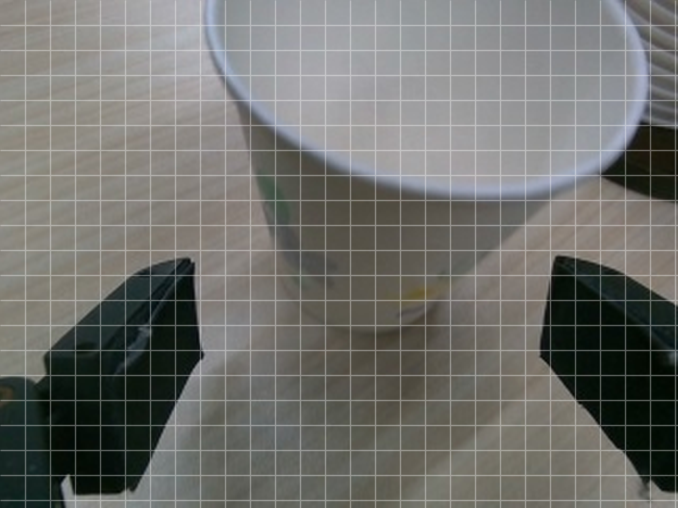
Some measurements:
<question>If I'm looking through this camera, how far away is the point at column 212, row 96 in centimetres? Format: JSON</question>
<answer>{"value_cm": 17.2}</answer>
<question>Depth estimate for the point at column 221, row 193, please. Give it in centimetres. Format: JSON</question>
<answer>{"value_cm": 15.0}</answer>
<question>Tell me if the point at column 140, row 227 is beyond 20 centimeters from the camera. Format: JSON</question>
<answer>{"value": false}</answer>
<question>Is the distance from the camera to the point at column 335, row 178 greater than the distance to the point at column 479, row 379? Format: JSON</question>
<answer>{"value": false}</answer>
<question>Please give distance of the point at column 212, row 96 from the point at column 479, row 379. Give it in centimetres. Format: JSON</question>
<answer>{"value_cm": 13.6}</answer>
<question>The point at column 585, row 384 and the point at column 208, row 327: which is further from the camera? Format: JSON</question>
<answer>{"value": "point at column 208, row 327"}</answer>
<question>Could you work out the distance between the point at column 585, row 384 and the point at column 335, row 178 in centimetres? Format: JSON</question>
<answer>{"value_cm": 6.0}</answer>
